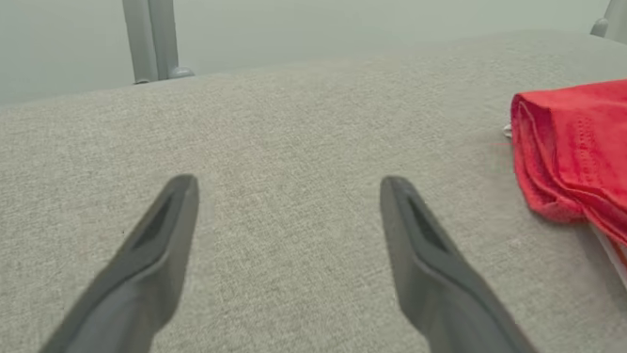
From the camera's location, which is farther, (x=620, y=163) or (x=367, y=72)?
(x=367, y=72)

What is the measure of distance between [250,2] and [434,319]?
66.5 centimetres

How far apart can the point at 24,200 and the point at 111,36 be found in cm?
44.8

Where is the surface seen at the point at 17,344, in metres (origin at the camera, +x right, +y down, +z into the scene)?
(-0.105, 0.059, 0.153)

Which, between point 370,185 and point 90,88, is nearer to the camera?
point 370,185

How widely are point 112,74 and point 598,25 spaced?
102.3 cm

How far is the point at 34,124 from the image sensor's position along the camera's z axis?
0.922ft

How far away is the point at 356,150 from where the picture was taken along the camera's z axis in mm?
272

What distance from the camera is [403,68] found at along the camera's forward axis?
1.314ft

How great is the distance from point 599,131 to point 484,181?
0.06 metres

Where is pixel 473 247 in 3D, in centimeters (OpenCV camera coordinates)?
(7.2, 3.2, 21.5)

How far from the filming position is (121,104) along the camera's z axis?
31.4 centimetres

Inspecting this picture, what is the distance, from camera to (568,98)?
0.26 meters

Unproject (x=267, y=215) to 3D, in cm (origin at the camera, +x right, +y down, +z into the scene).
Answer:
(-2.2, 1.8, 21.9)

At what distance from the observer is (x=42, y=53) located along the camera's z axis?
22.08 inches

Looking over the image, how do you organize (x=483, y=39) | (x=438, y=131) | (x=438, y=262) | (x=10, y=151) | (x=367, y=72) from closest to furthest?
1. (x=438, y=262)
2. (x=10, y=151)
3. (x=438, y=131)
4. (x=367, y=72)
5. (x=483, y=39)

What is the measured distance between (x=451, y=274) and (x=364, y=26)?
0.76m

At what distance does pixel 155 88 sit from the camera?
35.1cm

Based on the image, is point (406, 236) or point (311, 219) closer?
point (406, 236)

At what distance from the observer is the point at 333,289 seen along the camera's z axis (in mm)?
188

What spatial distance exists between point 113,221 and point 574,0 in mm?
1080

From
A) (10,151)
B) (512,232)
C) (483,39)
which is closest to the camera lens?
(512,232)

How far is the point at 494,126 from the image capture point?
31.0 centimetres
